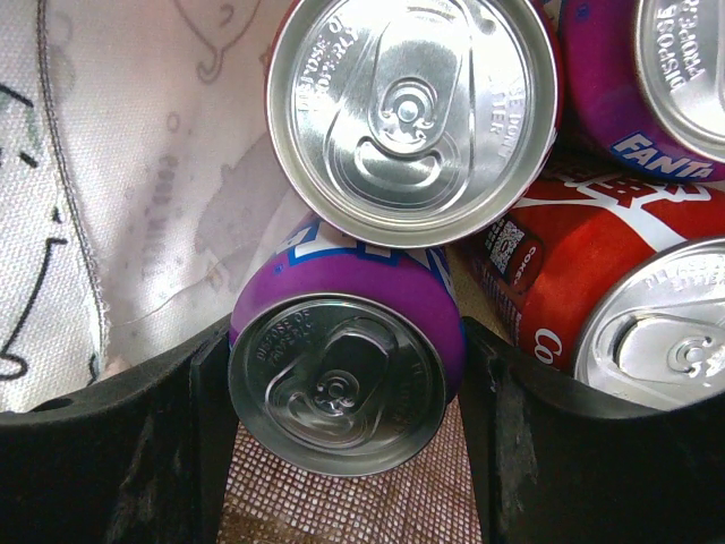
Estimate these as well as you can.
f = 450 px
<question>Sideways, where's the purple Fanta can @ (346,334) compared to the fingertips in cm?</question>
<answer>Left 0.2 centimeters.</answer>
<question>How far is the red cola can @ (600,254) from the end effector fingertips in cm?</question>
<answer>7.9 centimeters.</answer>
